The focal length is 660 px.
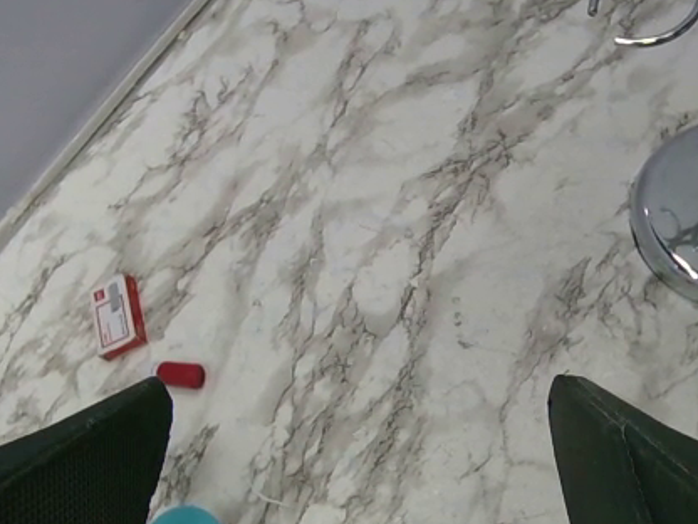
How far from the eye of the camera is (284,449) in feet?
1.577

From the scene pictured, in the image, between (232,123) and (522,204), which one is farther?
(232,123)

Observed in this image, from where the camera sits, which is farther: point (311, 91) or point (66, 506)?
point (311, 91)

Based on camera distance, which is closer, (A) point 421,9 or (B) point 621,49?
(B) point 621,49

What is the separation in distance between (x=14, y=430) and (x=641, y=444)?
59.0 centimetres

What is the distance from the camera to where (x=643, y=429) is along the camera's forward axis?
3.98 inches

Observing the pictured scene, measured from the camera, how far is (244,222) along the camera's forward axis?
1.933ft

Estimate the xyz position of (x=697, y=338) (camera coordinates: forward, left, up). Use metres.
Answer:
(0.420, -0.232, -0.050)

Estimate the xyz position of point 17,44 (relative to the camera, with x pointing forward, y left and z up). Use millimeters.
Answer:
(649, 310, 203)

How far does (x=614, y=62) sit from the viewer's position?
53.7 cm

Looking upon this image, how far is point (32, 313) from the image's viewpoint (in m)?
0.624

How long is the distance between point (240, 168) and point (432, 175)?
0.183m

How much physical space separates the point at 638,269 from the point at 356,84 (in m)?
0.306

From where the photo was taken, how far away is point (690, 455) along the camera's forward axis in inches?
3.51

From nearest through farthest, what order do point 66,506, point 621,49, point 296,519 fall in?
point 66,506
point 296,519
point 621,49

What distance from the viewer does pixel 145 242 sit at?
61.7cm

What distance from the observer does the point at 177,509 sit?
485mm

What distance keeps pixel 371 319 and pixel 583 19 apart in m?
0.319

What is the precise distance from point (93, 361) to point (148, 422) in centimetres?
47.9

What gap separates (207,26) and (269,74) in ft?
0.390

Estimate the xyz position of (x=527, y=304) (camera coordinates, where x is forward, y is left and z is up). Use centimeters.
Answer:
(46.9, -13.0, -3.1)

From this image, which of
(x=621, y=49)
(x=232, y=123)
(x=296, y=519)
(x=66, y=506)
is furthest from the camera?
(x=232, y=123)

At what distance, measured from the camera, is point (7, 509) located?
0.277 feet
